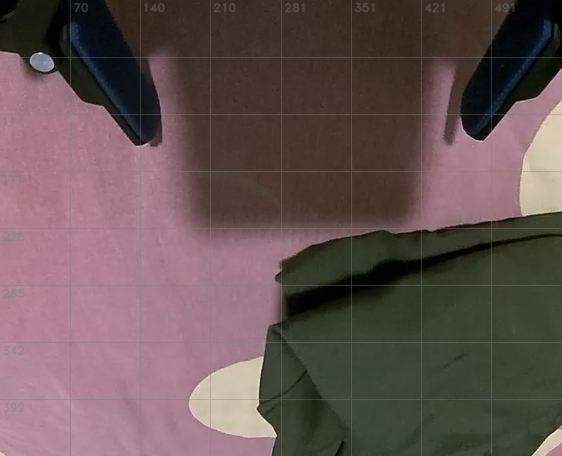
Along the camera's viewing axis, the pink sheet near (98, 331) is 15.8 centimeters out.
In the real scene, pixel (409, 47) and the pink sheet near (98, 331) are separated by 17.7 centimeters, point to point.
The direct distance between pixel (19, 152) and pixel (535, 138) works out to 20.3 centimeters.
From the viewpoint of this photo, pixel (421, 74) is 11.0 centimeters away.
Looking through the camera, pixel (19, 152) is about 11.0 centimeters away.
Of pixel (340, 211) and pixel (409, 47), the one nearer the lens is pixel (409, 47).
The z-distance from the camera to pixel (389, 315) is 12.1 centimeters.
